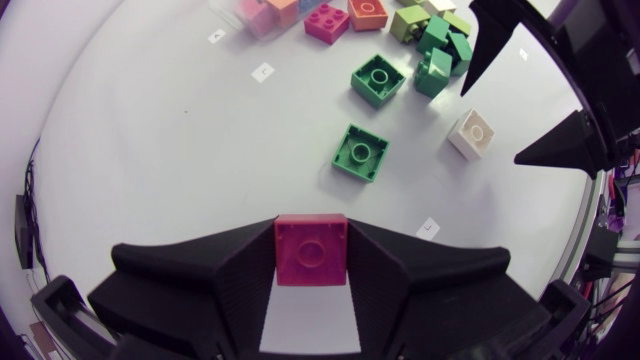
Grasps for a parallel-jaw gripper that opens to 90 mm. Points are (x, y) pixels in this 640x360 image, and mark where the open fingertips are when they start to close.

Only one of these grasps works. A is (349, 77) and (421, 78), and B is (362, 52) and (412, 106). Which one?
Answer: B

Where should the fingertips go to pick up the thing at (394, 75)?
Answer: [[368, 49], [382, 128]]

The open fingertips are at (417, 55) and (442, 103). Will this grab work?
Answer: Yes

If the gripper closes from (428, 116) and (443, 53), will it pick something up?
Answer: No

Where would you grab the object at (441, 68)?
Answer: [[404, 66], [449, 87]]

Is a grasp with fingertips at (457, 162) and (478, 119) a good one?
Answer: Yes

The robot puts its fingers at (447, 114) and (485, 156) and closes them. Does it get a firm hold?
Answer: Yes

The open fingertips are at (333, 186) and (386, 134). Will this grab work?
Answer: Yes

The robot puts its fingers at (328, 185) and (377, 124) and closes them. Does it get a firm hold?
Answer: Yes

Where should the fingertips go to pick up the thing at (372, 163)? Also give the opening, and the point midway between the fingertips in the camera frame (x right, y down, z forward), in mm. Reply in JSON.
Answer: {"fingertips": [[325, 141], [389, 172]], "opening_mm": 54, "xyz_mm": [36, -5, 169]}

